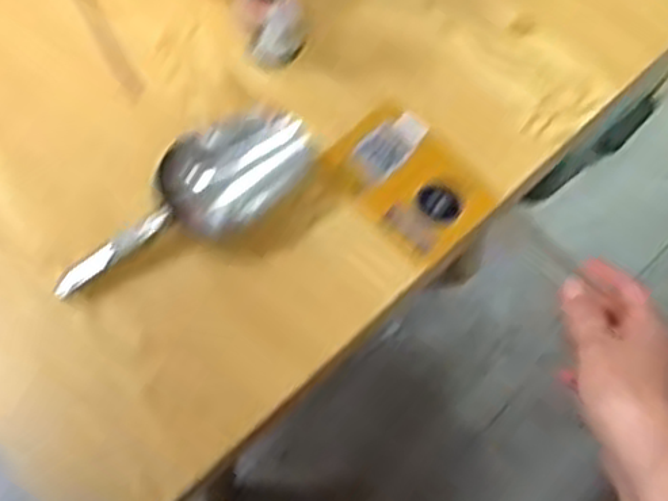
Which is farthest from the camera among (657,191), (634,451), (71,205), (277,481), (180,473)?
(657,191)

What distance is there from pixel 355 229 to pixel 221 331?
0.130 m

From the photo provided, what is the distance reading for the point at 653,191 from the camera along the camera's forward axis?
161.3 centimetres

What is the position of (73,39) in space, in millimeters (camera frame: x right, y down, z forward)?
(-224, -182, 772)

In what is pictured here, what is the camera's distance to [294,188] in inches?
27.76

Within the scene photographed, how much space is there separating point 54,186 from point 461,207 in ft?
1.065

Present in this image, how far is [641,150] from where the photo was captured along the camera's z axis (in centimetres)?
164.5

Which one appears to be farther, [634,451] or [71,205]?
[71,205]

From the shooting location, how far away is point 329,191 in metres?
0.710

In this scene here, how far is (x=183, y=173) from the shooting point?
26.98 inches

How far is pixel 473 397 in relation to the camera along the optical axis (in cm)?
147.4

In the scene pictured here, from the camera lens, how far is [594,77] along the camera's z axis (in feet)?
2.458

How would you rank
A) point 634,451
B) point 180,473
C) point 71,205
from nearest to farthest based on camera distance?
point 634,451
point 180,473
point 71,205

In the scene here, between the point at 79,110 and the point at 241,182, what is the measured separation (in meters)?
0.163

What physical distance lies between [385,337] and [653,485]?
104.3 centimetres

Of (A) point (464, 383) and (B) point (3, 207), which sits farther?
(A) point (464, 383)

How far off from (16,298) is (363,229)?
0.270m

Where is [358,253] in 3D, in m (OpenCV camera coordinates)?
(0.019, 0.003, 0.692)

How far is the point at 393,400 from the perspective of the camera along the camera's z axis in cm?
140.4

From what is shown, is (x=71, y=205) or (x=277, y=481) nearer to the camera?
(x=71, y=205)

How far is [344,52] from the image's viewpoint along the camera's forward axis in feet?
2.505

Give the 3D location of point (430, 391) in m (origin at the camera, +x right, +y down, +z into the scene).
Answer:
(0.148, 0.218, 1.390)

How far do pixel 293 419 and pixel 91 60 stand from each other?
800mm
